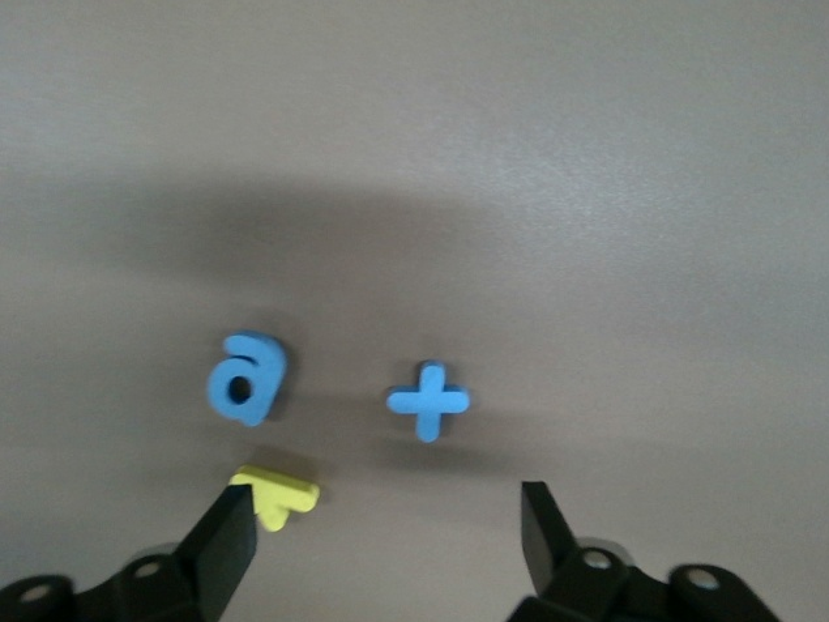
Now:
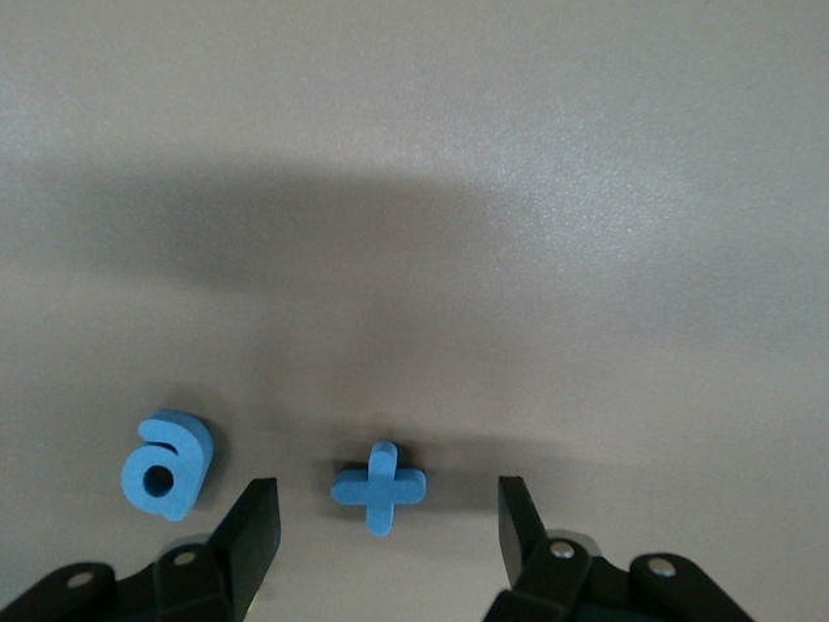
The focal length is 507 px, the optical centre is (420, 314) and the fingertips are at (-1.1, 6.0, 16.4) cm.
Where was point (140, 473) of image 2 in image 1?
[224, 383]
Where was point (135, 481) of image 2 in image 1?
[219, 390]
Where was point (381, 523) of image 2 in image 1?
[429, 430]
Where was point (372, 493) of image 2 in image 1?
[423, 403]
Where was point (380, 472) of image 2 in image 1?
[430, 385]
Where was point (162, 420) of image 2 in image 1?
[246, 336]
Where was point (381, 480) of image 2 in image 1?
[431, 391]
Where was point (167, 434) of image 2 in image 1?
[249, 349]
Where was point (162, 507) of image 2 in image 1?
[241, 414]
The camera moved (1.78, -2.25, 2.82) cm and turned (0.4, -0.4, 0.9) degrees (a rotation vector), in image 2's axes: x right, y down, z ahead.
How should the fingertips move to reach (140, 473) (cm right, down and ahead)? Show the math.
In image 1: (224, 383)
Lens distortion: small
With the camera's turn undone = (224, 383) rotated by (-0.4, 0.4, -0.9) degrees = (229, 389)
Shift in x = 229 - 140 = 89 px
Pixels from centre = 229 - 420 = -191 px
Depth = (focal length × move right - pixels from centre × move ahead) / shift = (507 × 1.78 - (-191) × 2.82) / 89 = (902.46 - (-538.62)) / 89 = 1441.08 / 89 = 16.2 cm
Right of the camera ≈ -9.1 cm
Down from the camera ≈ 5.1 cm
Offset = (right, down, depth) - fingertips = (-9.1, 5.1, 16.2) - (-1.1, 6.0, 16.4) = (-8.0, -0.9, -0.2) cm
Would the fingertips close on that exact spot? no
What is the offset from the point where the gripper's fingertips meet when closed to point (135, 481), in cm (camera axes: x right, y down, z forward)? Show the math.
In image 1: (219, 390)
Lens distortion: small
With the camera's turn undone = (219, 390) rotated by (-0.4, 0.4, -0.9) degrees = (224, 397)
Shift in x = 224 - 135 = 89 px
Pixels from centre = 224 - 420 = -196 px
Depth = (focal length × move right - pixels from centre × move ahead) / shift = (507 × 1.78 - (-196) × 2.82) / 89 = (902.46 - (-552.72)) / 89 = 1455.18 / 89 = 16.4 cm
Right of the camera ≈ -9.4 cm
Down from the camera ≈ 5.5 cm
Offset = (right, down, depth) - fingertips = (-9.4, 5.5, 16.4) - (-1.1, 6.0, 16.4) = (-8.3, -0.5, 0.0) cm
Would the fingertips close on that exact spot? no
